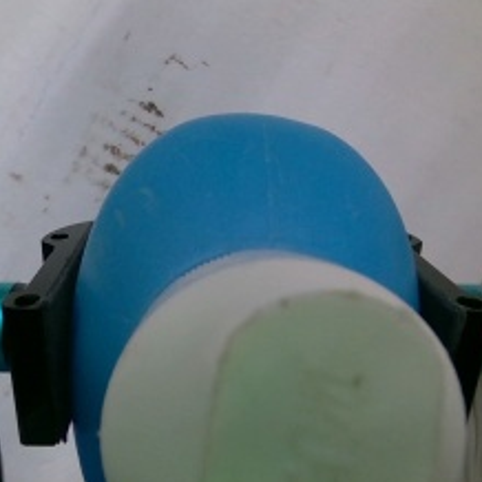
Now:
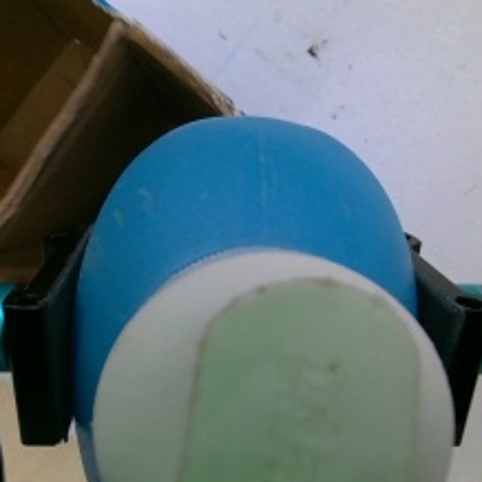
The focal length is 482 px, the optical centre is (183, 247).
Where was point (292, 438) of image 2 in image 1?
moved
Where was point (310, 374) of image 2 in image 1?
moved
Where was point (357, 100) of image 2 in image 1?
hidden
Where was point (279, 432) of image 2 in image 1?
moved
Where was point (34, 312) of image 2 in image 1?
on the gripper
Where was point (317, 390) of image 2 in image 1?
moved
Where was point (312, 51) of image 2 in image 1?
out of view
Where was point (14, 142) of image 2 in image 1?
out of view
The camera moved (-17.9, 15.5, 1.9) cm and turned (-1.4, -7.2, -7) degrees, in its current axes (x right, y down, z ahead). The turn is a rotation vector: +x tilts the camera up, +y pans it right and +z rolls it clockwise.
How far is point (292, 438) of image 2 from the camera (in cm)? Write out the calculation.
Same point in image 1: it moved, so can't triangulate
Estimated depth ≈ 5.6 cm
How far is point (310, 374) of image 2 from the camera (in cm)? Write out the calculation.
Same point in image 1: it moved, so can't triangulate
Estimated depth ≈ 5.7 cm
